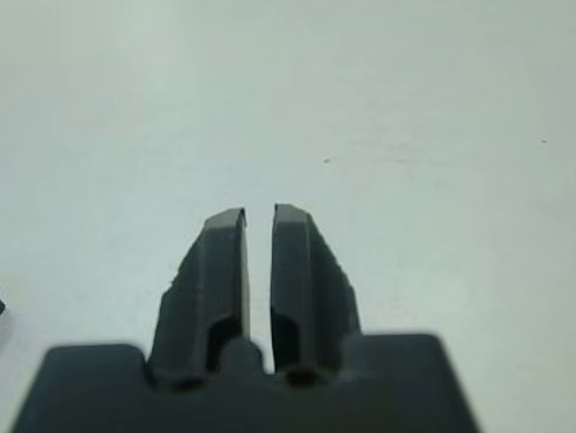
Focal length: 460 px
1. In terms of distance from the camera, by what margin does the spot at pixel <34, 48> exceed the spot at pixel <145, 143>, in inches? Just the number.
4.8
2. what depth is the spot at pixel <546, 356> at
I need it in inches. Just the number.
6.4
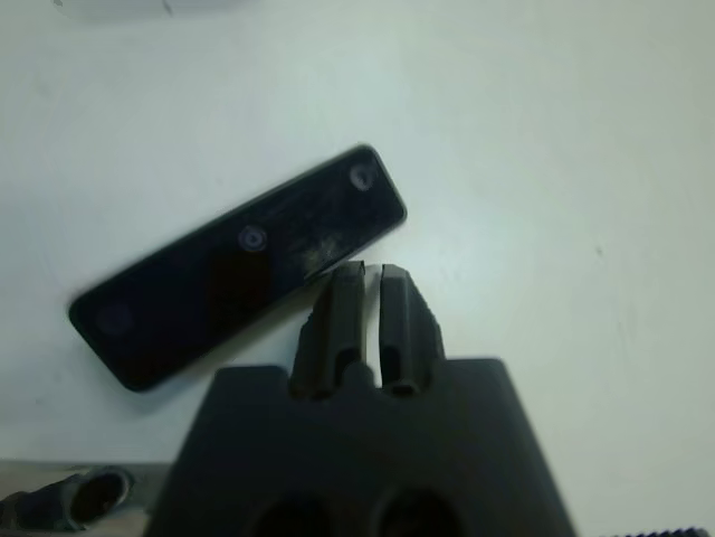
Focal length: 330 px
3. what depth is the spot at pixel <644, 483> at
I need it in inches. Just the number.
6.2
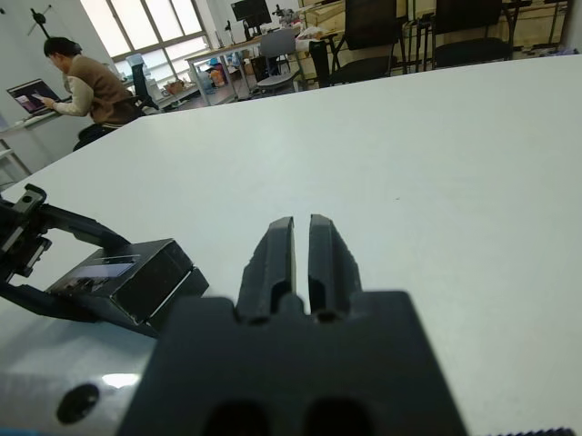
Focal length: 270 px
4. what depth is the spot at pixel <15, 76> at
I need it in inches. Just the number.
94.6
